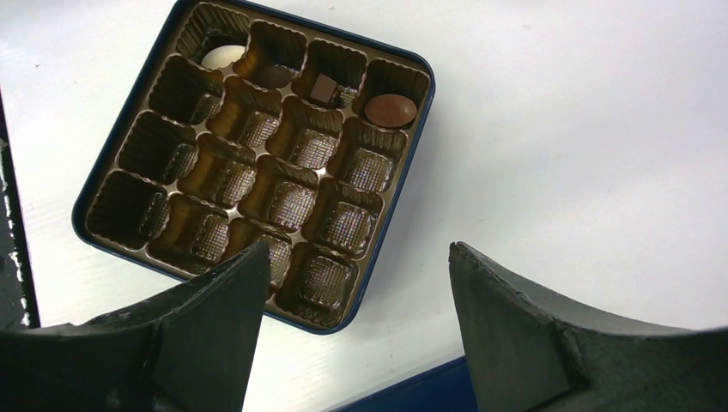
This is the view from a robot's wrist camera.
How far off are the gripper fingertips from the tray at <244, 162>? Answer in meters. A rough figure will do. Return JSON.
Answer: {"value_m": 0.16}
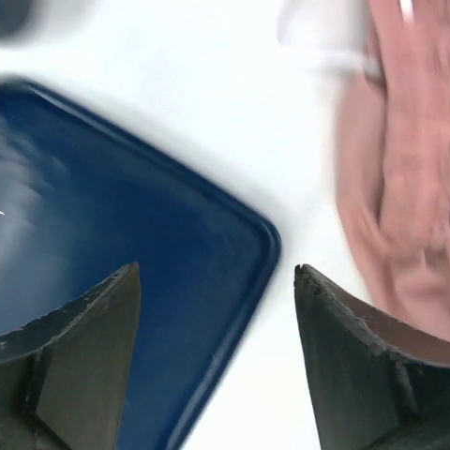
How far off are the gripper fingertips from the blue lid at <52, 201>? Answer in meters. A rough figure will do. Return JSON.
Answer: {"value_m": 0.12}
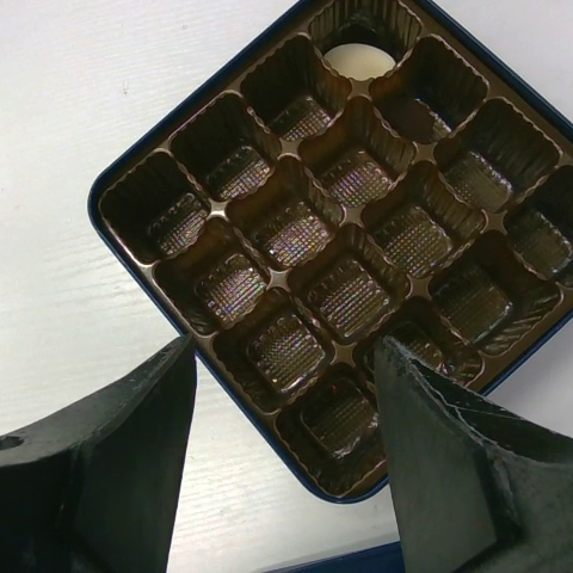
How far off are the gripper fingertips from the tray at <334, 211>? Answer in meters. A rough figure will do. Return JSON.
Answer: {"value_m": 0.11}
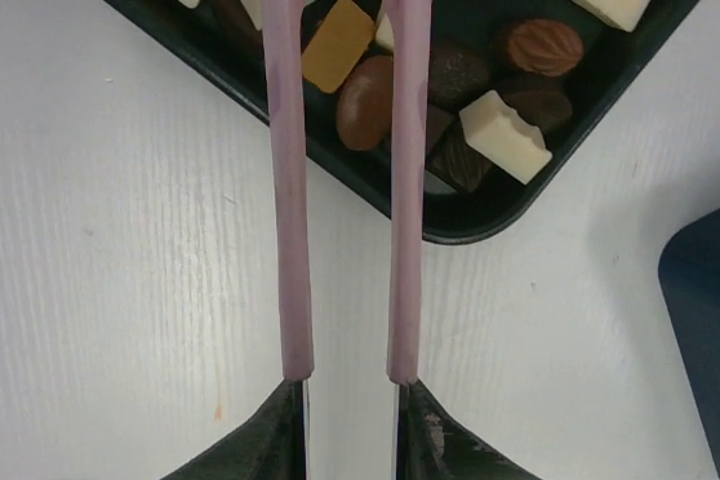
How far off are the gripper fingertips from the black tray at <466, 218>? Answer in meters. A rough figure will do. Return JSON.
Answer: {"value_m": 0.12}
